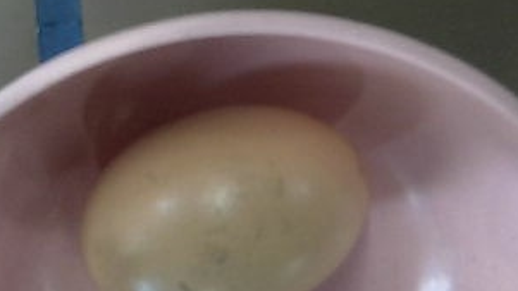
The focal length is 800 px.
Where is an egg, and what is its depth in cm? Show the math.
Location: (229, 210)
Opposite edges: (86, 262), (360, 171)
Size in pixels = sqrt((360 - 86)**2 + (262 - 171)**2) = 289 px
True size ~ 5.9 cm
Depth = focal length * true size / size in pixels = 800 * 5.9 / 289 = 16.3 cm
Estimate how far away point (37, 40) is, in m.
0.176
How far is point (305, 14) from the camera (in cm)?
17.7
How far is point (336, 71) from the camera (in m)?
0.156
